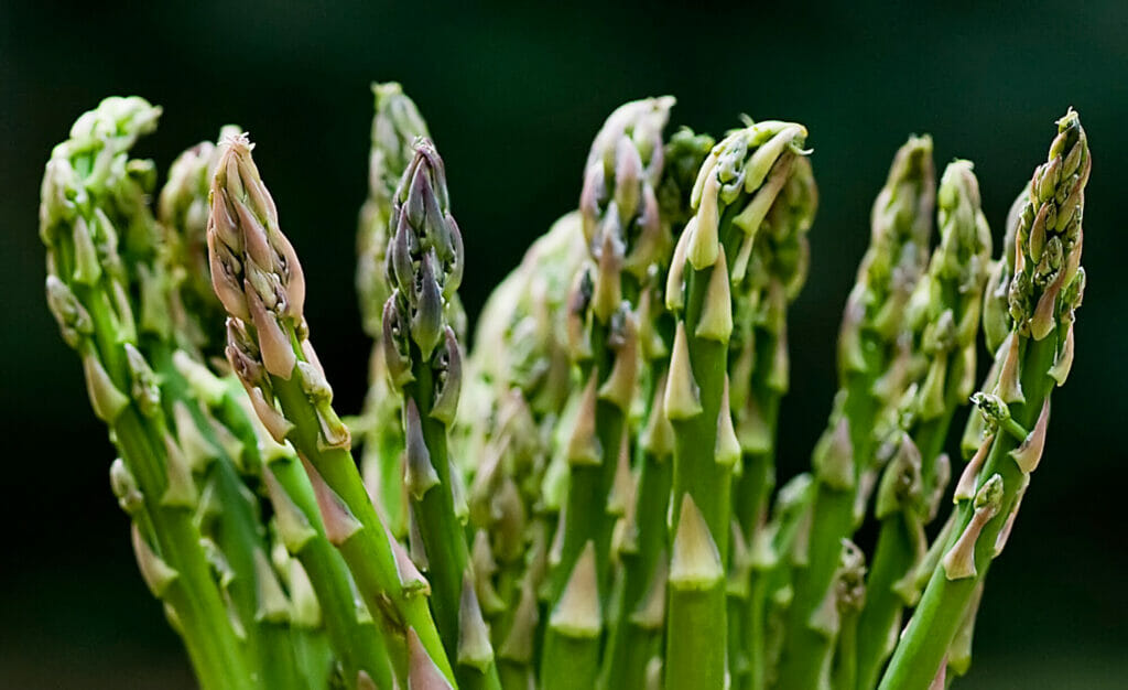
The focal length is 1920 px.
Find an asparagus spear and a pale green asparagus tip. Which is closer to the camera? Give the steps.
Asparagus spear: at (377, 291), depth ≈ 43.8 cm
Pale green asparagus tip: at (951, 295), depth ≈ 39.5 cm
Compare the depths: 39.5 < 43.8
Answer: pale green asparagus tip
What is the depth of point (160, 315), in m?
0.390
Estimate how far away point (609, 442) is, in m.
0.368
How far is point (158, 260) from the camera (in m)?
0.400
